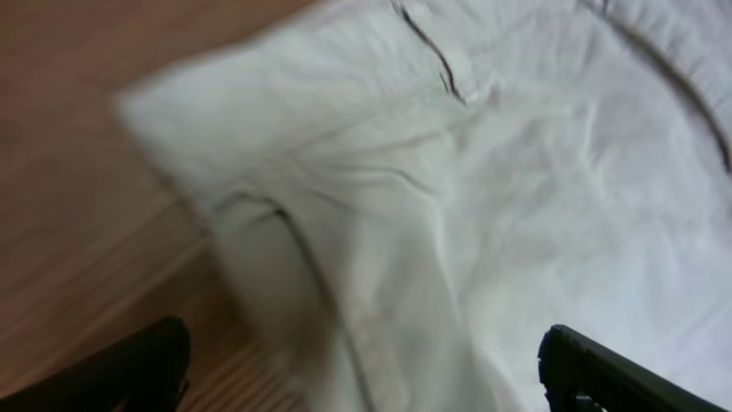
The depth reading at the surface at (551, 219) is 176 mm.
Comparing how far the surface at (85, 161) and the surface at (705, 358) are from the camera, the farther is the surface at (705, 358).
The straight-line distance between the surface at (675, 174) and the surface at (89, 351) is 278 mm.
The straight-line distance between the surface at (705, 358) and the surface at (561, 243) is 96 mm.
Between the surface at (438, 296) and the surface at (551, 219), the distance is 68 mm.
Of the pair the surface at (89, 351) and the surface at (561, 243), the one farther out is the surface at (561, 243).
